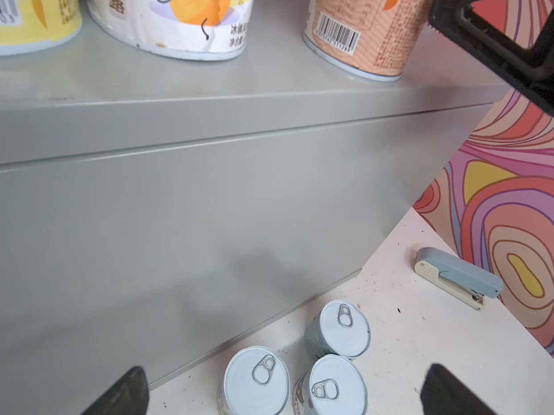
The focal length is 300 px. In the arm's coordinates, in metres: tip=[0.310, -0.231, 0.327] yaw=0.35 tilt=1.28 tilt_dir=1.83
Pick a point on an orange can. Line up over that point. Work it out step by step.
Orange can: pixel (370, 3)
Going straight down, the gripper lands: below the picture
Offset right in the picture ≈ 0.026 m
Offset up in the picture ≈ 0.160 m
Picture right, in the arm's axes = (cos(yaw), sin(yaw)) = (cos(0.35), sin(0.35)) = (0.939, 0.343)
Picture up, in the arm's axes = (-sin(yaw), cos(yaw)) = (-0.343, 0.939)
Move = offset right · picture right + offset up · picture up = 0.026 · (0.939, 0.343) + 0.160 · (-0.343, 0.939) = (-0.030, 0.159) m
New position = tip + move = (0.310, -0.231) + (-0.030, 0.159) = (0.280, -0.072) m
Length of the move = √((-0.030)² + 0.159²) = 0.162 m
Lined up before the move (within 0.02 m)? 0.162 ≥ 0.02, so no
